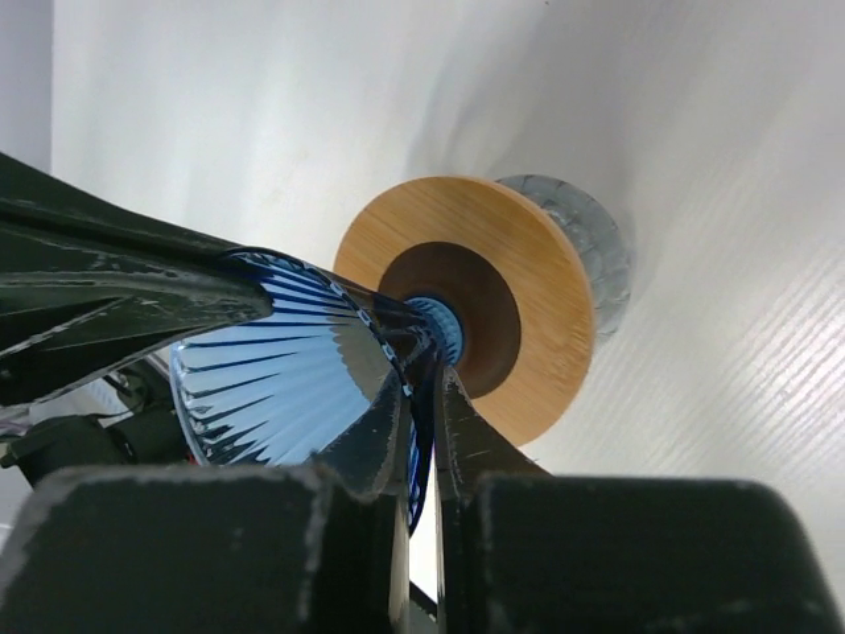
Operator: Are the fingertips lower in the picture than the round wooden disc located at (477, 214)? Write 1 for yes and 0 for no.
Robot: 1.
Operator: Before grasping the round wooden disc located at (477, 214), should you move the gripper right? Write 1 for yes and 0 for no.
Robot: 1
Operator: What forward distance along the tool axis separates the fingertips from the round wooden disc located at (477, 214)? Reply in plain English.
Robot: Along the gripper's pointing direction, the round wooden disc located at (477, 214) lies ahead of the fingertips by 8.0 centimeters.
